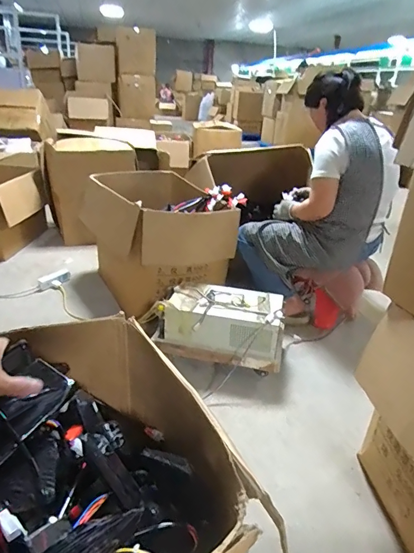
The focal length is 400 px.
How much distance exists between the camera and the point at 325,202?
5.136 feet

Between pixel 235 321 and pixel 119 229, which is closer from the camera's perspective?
pixel 235 321

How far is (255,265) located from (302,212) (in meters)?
0.282

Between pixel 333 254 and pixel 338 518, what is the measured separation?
0.974 meters

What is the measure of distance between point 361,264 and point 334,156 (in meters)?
0.471

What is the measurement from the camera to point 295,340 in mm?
1620

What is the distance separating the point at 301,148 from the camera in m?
2.190

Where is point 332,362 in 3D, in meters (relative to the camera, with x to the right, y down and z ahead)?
(0.485, 0.332, 1.550)

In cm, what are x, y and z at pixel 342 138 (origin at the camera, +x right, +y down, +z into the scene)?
(50.3, -51.1, 148.2)

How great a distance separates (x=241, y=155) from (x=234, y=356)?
4.310ft

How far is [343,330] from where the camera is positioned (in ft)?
5.488

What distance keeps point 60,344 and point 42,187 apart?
1990 mm

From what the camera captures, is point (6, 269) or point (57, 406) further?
point (6, 269)

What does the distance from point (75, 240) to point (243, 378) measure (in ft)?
4.937

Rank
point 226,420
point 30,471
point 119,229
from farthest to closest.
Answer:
point 119,229
point 226,420
point 30,471

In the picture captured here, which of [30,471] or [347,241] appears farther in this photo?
[347,241]

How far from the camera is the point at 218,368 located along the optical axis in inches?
57.29

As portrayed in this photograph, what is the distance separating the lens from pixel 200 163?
1.946 m

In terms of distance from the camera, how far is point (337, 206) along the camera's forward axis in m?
1.565

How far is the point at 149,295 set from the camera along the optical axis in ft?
5.301

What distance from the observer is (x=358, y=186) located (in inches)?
60.19

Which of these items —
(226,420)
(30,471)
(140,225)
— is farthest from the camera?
(140,225)

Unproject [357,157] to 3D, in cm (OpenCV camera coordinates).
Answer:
(55.7, -44.0, 148.1)
